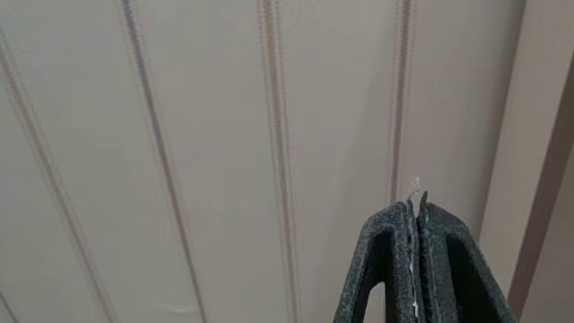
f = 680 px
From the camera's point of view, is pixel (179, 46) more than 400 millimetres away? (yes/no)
Yes
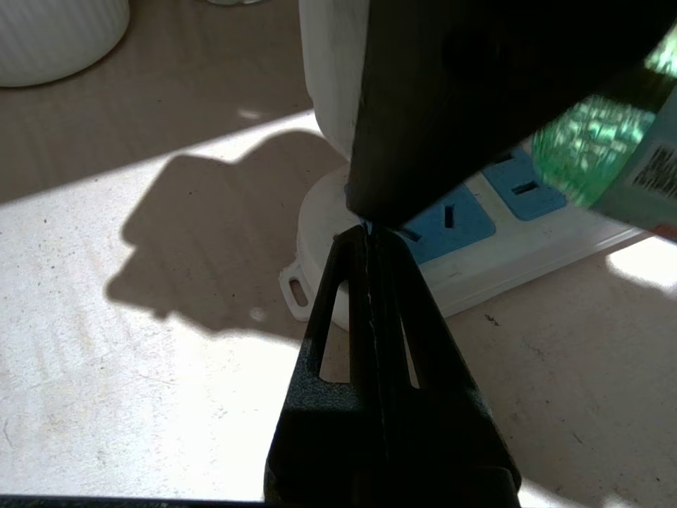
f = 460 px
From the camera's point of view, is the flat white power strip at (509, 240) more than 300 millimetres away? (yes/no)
No
